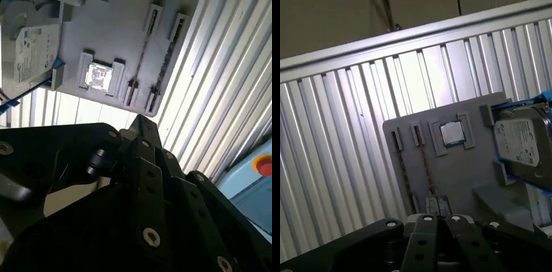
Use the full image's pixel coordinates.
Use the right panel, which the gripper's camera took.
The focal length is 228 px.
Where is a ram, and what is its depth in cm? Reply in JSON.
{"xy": [403, 169], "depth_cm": 36.7}
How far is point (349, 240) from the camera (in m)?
0.093
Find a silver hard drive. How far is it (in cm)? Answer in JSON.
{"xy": [526, 144], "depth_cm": 27.3}
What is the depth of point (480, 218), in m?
0.377
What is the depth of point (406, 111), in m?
0.370
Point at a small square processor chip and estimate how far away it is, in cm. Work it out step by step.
Position in the image: (452, 133)
Edges: (450, 122), (455, 143)
Size in the image = √((455 - 450)² + (143 - 122)²) = 22 px
True size ≈ 3.4 cm
Depth = focal length × true size / size in the image = 228 × 3.4 / 22 = 35.2 cm
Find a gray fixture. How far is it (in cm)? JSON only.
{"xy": [459, 172], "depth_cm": 37.2}
